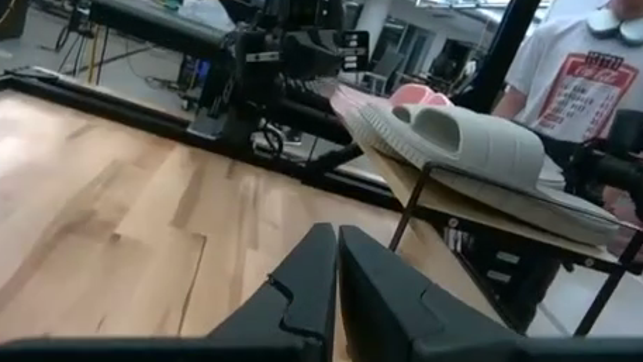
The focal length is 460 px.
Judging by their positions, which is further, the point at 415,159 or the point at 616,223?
the point at 616,223

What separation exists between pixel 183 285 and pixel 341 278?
30.0 cm

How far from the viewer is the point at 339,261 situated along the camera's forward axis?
90 millimetres

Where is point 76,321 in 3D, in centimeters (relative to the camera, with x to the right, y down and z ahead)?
(-15.9, 9.1, 28.8)

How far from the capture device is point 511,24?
729 millimetres

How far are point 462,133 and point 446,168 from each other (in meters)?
0.04

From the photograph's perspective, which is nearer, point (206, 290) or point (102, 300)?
point (102, 300)

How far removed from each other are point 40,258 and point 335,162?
0.57 metres

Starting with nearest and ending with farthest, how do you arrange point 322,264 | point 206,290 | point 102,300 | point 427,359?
point 427,359, point 322,264, point 102,300, point 206,290

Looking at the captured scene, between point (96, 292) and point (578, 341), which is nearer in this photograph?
point (578, 341)

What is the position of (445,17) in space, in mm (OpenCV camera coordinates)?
(1230, -1632, 4558)

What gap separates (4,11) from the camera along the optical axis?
340.6 cm

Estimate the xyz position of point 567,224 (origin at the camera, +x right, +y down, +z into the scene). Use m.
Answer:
(0.219, 0.039, 0.419)

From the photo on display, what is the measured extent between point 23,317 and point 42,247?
0.242ft

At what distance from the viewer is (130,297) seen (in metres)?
0.33

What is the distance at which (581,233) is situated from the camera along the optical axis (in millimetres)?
427

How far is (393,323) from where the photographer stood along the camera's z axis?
0.215 feet

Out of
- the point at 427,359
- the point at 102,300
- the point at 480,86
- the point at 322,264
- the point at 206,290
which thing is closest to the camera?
the point at 427,359

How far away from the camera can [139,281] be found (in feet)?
1.13

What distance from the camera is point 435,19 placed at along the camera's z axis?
15.029ft

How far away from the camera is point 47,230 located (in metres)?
0.35

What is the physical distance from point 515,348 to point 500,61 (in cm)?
80.4

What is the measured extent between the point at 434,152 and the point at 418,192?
0.03m
